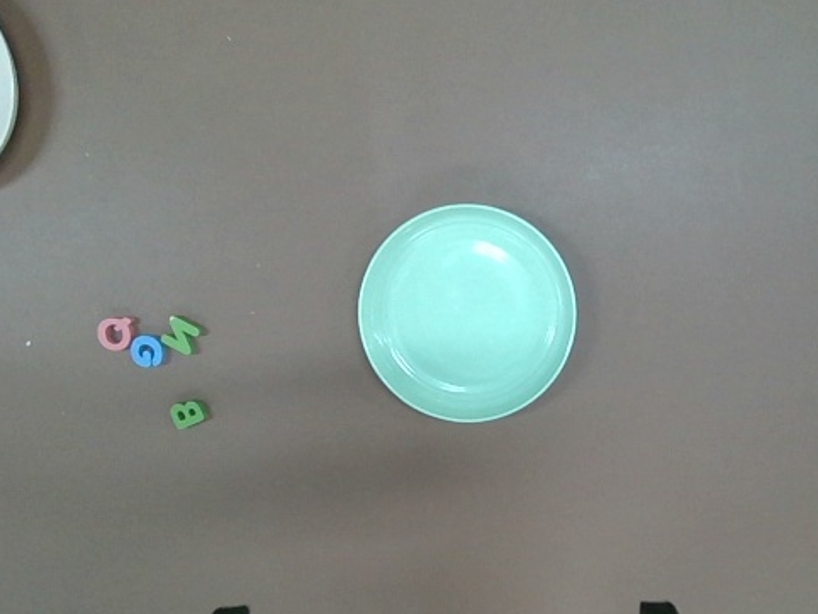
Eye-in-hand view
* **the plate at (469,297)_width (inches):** 7.8
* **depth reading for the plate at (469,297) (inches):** 24.2
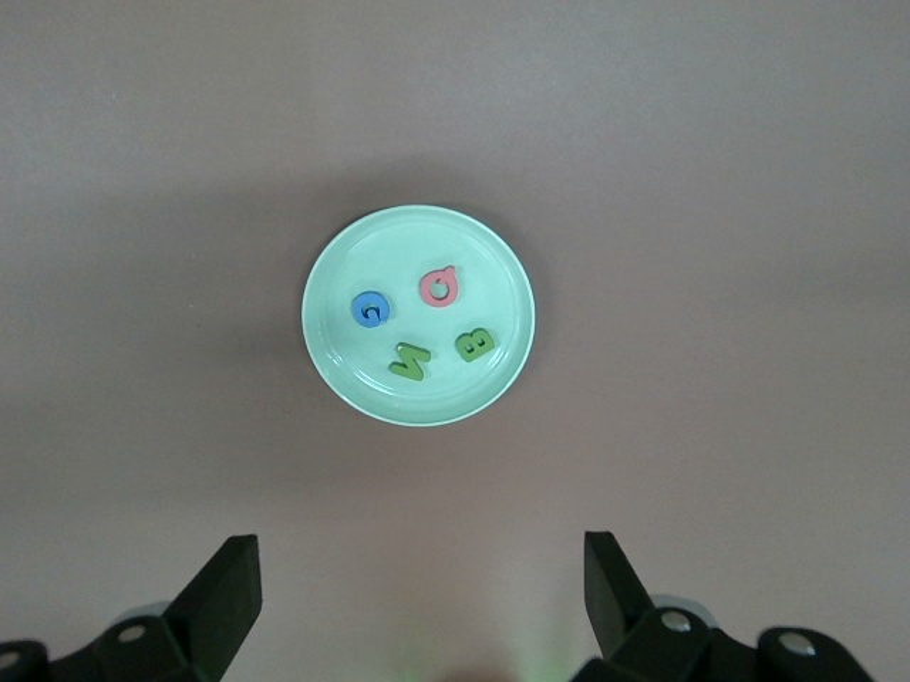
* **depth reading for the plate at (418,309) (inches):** 19.2
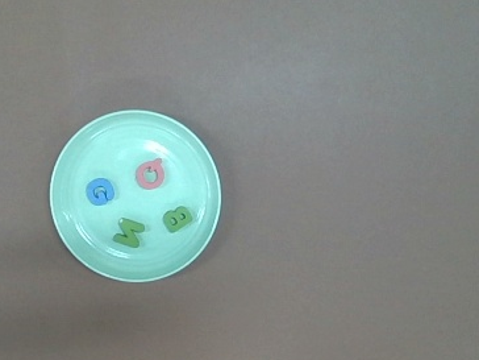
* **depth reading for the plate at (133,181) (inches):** 23.9
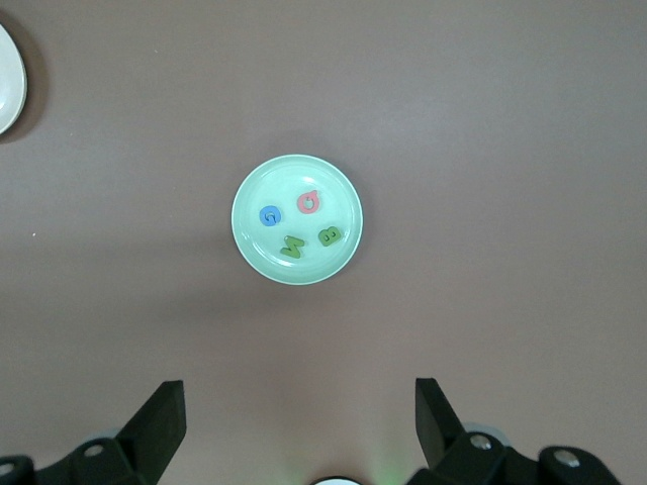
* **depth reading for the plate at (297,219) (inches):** 24.1
